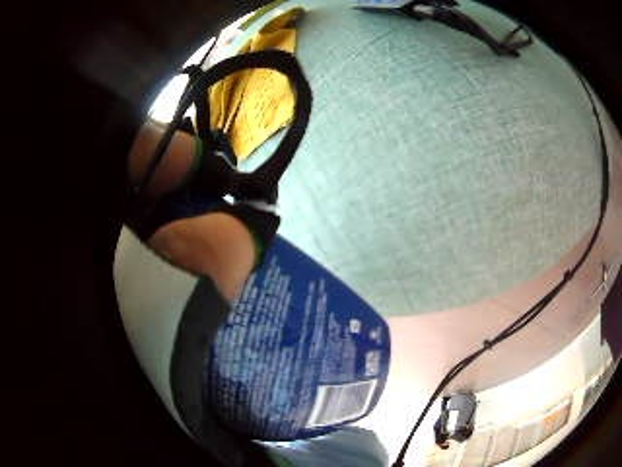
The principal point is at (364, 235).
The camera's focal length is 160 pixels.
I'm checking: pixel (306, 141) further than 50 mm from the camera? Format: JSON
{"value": true}
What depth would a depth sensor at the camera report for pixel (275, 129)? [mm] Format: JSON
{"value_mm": 104}
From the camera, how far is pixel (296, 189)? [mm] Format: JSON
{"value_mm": 131}
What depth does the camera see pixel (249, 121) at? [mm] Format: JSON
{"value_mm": 110}
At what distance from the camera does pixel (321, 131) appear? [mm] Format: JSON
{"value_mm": 100}
